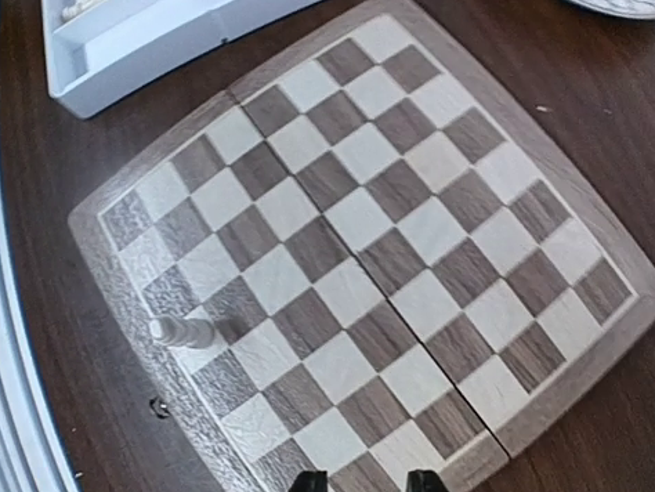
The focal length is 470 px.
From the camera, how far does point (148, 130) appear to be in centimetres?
32.7

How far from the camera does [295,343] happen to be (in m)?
0.26

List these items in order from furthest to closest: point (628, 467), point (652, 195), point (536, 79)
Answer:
point (536, 79) → point (652, 195) → point (628, 467)

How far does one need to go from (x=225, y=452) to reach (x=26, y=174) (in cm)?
27.5

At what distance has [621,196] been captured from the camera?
0.28 metres

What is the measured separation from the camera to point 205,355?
26.0 cm

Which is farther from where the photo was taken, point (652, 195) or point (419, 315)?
point (652, 195)

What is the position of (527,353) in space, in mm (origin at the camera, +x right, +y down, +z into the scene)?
(110, 60, 238)

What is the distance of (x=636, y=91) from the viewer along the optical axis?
29.1 cm

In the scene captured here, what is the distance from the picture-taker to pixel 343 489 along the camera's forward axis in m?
0.23

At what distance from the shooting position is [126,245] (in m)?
0.28

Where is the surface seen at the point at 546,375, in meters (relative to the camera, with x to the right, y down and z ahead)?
(0.121, 0.072, 0.234)

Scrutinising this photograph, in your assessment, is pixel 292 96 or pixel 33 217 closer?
pixel 292 96

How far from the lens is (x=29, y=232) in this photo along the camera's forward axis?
0.32 m

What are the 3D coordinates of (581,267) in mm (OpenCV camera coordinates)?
(147, 13, 245)

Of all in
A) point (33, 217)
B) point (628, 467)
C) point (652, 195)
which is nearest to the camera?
point (628, 467)

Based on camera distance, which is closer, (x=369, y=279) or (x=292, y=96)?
(x=369, y=279)

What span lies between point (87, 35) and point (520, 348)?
0.41 meters

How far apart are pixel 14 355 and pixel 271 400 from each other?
0.22m

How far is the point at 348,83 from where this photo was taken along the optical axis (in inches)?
11.32

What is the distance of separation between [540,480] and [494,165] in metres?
0.20

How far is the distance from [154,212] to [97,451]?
6.70 inches

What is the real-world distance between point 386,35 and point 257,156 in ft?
0.39
